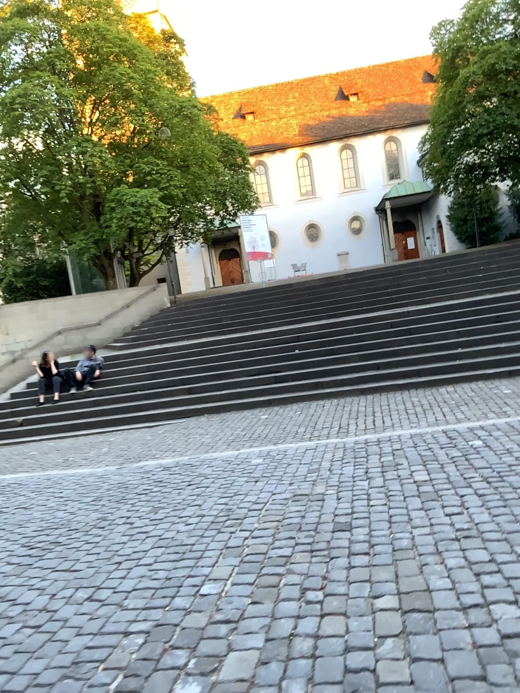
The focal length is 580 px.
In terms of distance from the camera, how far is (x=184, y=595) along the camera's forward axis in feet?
10.3

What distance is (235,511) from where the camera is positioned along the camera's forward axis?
14.7 ft

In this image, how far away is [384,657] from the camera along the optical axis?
2283 mm

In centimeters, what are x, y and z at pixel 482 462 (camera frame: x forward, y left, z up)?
(475, -183, -102)

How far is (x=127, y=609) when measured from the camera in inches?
121

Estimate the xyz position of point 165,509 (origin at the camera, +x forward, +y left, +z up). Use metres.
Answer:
(4.83, 0.78, -1.42)

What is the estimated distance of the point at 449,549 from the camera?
3.18 m

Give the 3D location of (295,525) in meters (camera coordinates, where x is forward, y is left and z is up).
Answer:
(3.96, -0.25, -1.27)

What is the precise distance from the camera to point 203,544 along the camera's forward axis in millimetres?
3863

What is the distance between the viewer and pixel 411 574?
296 cm

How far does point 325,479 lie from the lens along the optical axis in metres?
5.00

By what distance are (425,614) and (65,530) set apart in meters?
3.16

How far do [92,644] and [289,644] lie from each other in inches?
38.6

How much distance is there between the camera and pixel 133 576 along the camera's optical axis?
137 inches
